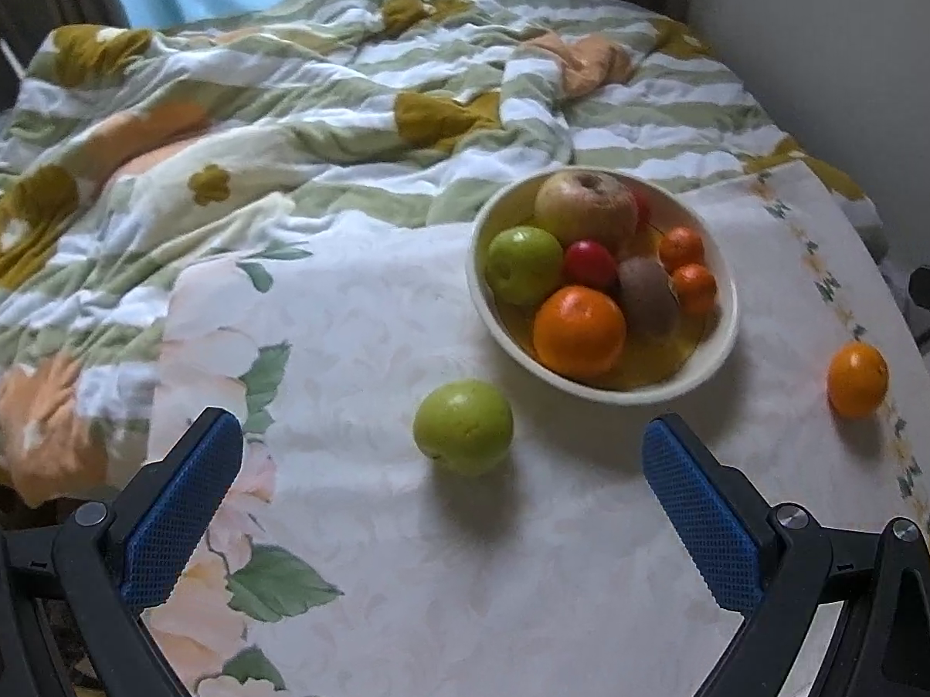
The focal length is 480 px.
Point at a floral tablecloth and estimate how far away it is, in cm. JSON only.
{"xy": [525, 617], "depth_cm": 21.2}
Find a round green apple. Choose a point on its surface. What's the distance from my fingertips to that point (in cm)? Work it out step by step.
Where the fingertips would meet: at (444, 402), depth ≈ 13.1 cm
Round green apple: at (463, 428), depth ≈ 23.3 cm
Ahead = object depth - fingertip depth = 23.3 - 13.1 = 10.2 cm
Right of the fingertips ≈ 1.0 cm
Down from the fingertips ≈ 4.1 cm
Total distance = √(ahead² + right² + down²) = √(10.2² + 1.0² + 4.1²) = 11.0 cm
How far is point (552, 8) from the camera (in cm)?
104.1
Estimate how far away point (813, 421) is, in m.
0.267
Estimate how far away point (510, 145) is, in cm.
62.6
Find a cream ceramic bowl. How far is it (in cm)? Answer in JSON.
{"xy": [718, 346], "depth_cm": 27.6}
